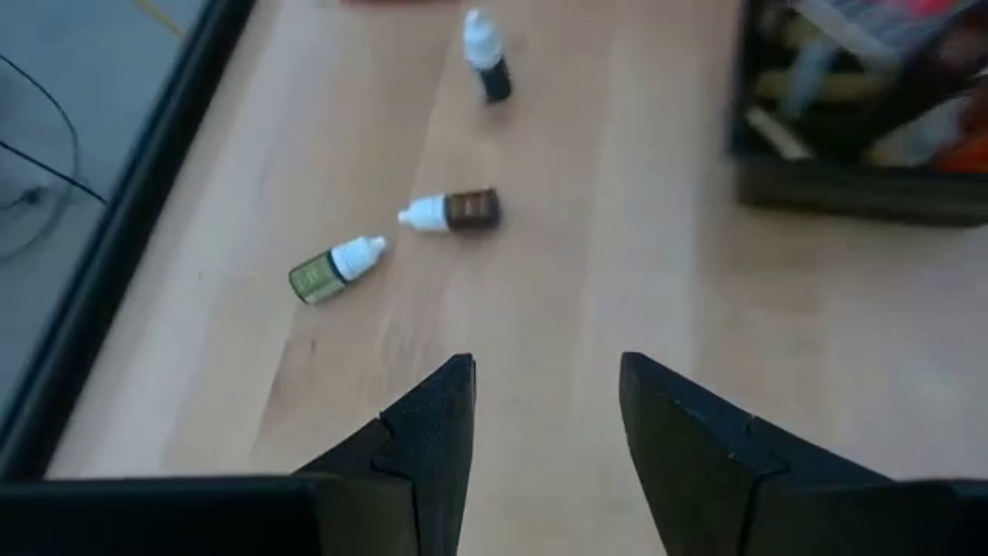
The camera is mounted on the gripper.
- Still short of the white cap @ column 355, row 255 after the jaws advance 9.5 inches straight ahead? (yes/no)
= no
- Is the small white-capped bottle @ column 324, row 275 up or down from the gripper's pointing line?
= down
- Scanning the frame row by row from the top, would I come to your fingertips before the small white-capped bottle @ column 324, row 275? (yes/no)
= no
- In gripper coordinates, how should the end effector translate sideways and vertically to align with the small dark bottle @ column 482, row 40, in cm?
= left: 1.8, then up: 8.3
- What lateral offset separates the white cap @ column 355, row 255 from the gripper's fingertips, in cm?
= left: 7.8
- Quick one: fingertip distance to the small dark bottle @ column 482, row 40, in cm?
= 18.4
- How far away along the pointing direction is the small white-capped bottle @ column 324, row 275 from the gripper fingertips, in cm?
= 12.5
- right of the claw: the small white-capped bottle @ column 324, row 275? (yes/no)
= no
